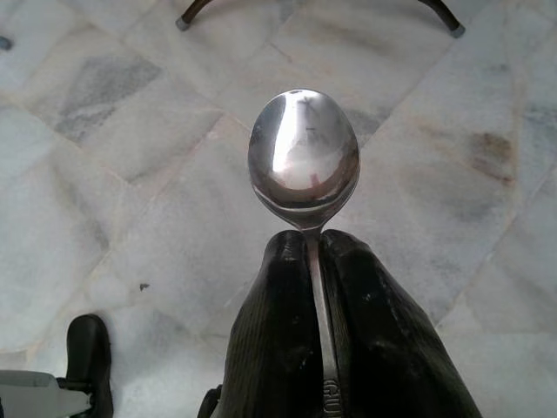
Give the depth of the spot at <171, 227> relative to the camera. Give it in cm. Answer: 71.0 centimeters from the camera.
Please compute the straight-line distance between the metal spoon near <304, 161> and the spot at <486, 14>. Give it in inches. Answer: Best guess: 39.9 inches.
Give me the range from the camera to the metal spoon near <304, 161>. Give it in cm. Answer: I'd say 10.2 centimeters.
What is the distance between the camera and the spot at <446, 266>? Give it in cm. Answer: About 68.1 centimeters from the camera.
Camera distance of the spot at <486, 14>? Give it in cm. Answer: Maybe 85.9 centimeters.
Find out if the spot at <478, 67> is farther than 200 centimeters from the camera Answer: nope
